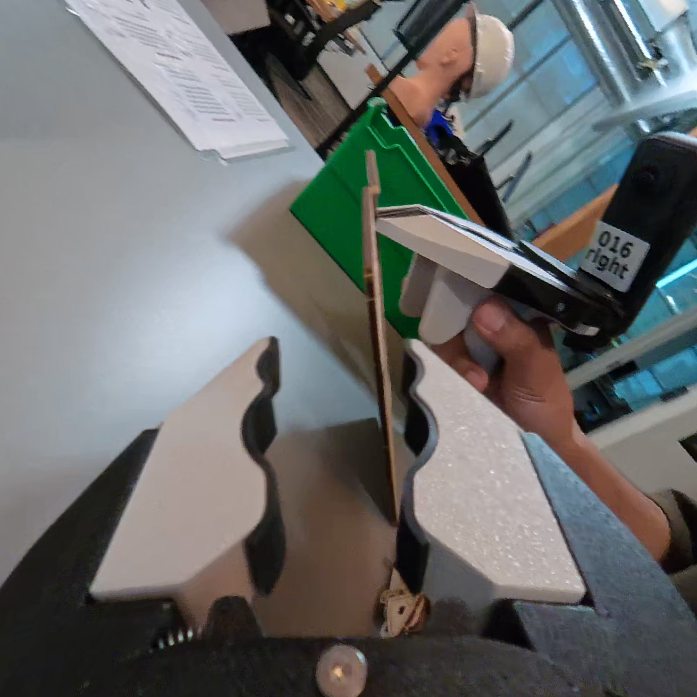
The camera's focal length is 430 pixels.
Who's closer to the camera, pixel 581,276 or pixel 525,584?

pixel 525,584

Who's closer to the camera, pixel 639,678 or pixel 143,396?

pixel 639,678

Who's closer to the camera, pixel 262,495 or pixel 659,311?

pixel 262,495

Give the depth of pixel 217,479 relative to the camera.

0.079m

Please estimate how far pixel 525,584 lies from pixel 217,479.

0.055m

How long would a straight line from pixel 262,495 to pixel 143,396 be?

0.100m

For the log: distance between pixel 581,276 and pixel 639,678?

0.255m

